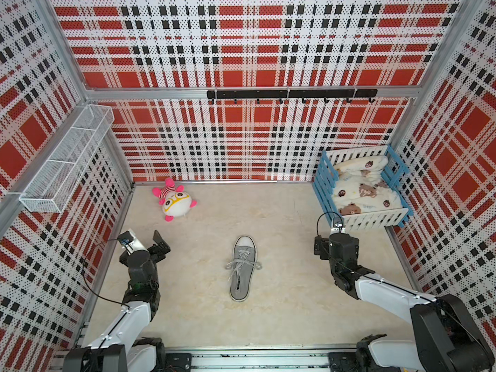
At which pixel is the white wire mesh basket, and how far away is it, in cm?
(45, 193), 69.0 cm
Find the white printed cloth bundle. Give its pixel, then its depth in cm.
(360, 187), 105.9 cm
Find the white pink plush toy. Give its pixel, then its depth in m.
(174, 201), 1.064 m
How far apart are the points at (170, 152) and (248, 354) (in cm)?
87.5
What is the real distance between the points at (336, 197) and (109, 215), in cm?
96.8
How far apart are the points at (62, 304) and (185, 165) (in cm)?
72.8
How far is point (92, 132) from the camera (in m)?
0.80
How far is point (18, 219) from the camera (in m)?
0.66
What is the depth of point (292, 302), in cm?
87.7
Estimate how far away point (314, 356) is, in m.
0.78
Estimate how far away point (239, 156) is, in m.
1.19
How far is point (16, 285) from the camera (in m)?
0.65
